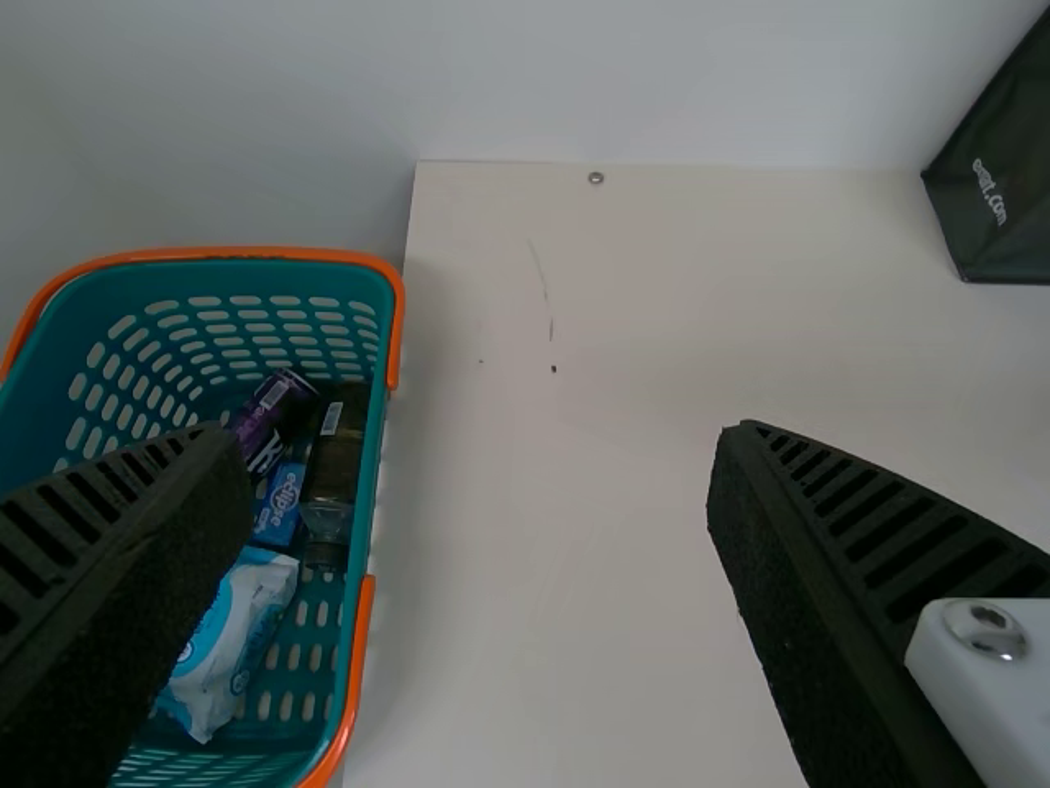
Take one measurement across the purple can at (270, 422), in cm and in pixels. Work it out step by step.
Actual size: about 4.9 cm
Edges: (245, 404), (290, 437)
Size in pixels = sqrt((290 - 245)^2 + (437 - 404)^2) = 56 px
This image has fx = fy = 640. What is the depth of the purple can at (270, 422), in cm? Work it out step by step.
Depth = focal length * actual size / size in pixels = 640 * 4.9 / 56 = 56.0 cm
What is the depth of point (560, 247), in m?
0.560
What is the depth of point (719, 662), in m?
0.406
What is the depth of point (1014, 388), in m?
0.495
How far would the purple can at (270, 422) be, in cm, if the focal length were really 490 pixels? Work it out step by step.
Depth = focal length * actual size / size in pixels = 490 * 4.9 / 56 = 42.9 cm
